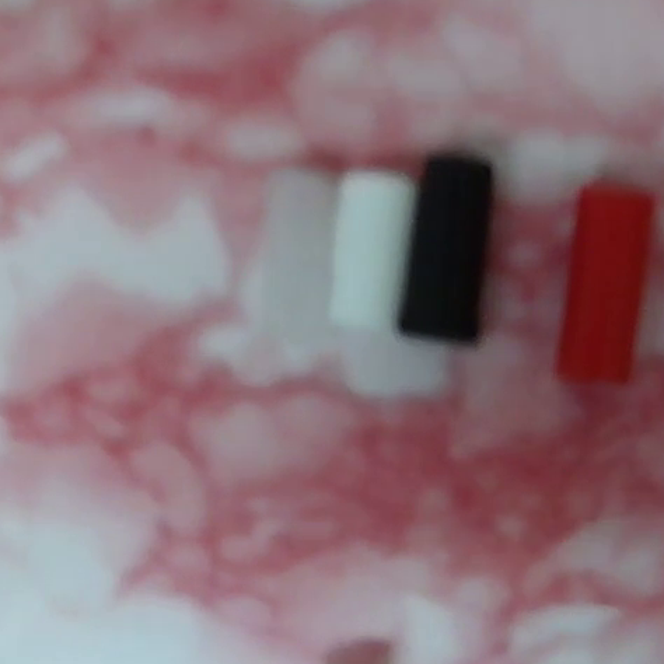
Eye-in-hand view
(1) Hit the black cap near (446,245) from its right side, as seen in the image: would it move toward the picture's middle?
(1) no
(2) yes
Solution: (2) yes
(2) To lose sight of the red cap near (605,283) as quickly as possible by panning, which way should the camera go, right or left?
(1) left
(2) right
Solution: (1) left
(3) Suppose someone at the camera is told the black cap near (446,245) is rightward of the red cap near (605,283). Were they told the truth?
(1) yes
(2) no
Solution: (2) no
